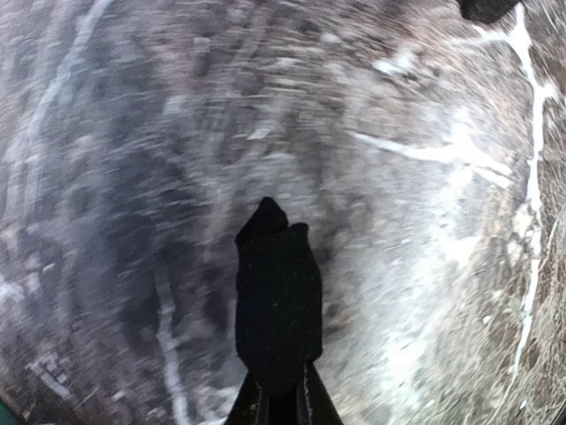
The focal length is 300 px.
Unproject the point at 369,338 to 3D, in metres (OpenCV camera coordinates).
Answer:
(0.039, 0.051, 0.114)

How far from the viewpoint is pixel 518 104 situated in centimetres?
9.8

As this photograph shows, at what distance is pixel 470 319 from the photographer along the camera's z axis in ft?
0.351

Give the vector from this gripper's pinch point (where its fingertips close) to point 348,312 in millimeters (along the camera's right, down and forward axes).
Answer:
(26, -15, 22)

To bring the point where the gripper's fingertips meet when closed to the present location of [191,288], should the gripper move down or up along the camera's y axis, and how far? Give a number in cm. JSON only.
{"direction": "up", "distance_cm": 2.3}

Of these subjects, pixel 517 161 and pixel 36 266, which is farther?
pixel 36 266

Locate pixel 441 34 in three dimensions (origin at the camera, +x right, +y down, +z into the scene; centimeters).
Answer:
(7.1, -7.6, 10.1)

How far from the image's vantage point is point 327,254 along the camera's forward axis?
0.114 m

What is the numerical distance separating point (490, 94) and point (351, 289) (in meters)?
0.102

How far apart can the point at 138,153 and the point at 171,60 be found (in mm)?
44

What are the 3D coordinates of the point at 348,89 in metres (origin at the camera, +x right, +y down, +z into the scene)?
(0.028, -0.048, 0.109)

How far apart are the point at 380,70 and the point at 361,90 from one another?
1.3cm

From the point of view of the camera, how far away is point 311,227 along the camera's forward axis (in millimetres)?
114

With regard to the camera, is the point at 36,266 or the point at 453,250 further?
the point at 36,266

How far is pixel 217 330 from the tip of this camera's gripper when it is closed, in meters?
0.041

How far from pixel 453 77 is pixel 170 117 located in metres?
0.120

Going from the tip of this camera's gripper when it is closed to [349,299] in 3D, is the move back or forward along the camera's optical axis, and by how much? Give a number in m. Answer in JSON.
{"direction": "forward", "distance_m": 0.021}

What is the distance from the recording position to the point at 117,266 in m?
0.128

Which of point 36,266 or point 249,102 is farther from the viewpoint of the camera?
point 36,266

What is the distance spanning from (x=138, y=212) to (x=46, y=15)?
156mm

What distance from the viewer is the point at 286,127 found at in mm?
113

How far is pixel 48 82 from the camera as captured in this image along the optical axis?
0.129 metres

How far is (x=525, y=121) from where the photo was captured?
0.098m

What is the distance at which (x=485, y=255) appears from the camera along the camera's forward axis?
0.105 metres

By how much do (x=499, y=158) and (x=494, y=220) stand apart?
0.026 metres
